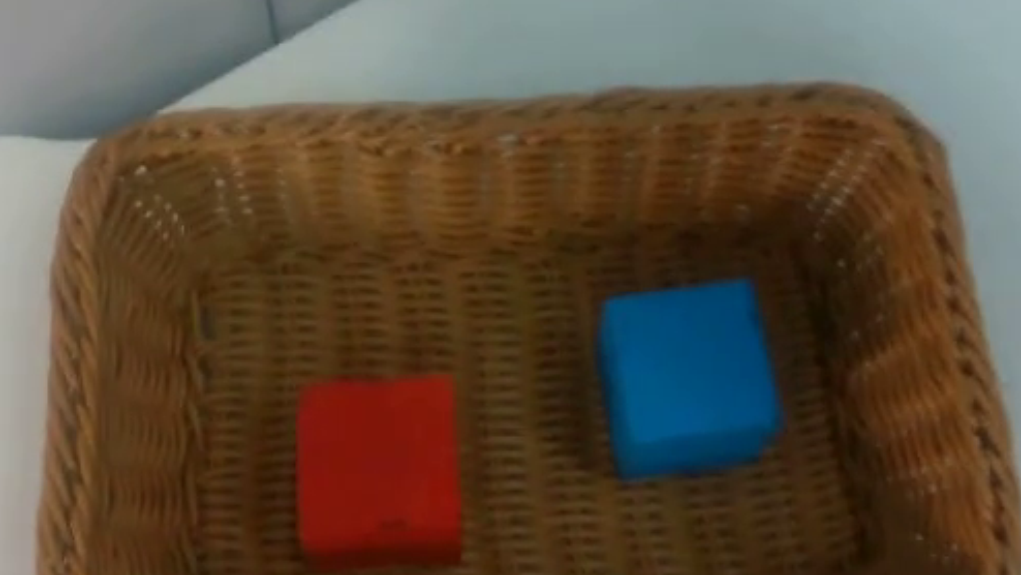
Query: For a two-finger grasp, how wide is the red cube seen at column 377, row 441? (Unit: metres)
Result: Around 0.048 metres, I'd say.
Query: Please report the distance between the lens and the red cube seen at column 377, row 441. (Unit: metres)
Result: 0.389 metres, roughly.
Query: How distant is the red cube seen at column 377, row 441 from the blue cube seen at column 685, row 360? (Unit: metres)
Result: ~0.101 metres
